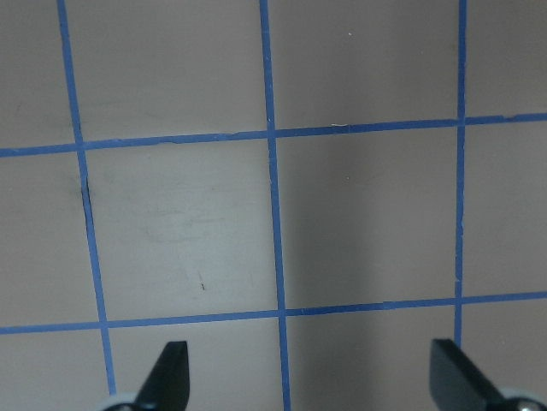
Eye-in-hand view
Operator: So how far away from us is the point at (283, 22) in this picture?
Robot: Close to 18.7 inches.
Operator: Could you check if the point at (358, 165) is closer to the camera than 30 inches?
Robot: yes
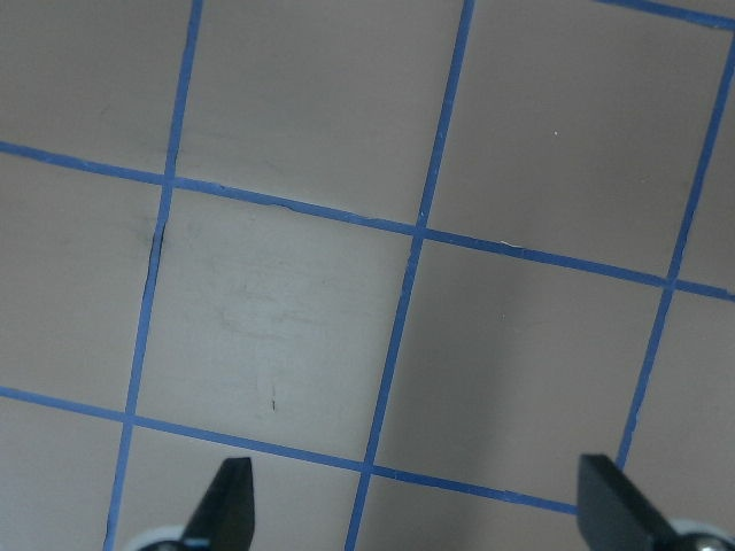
Operator: So how far away from us is the point at (294, 208) in this picture?
Robot: Close to 19.6 inches.
Operator: Could you check if the point at (384, 482) is closer to the camera than 11 inches?
Robot: no
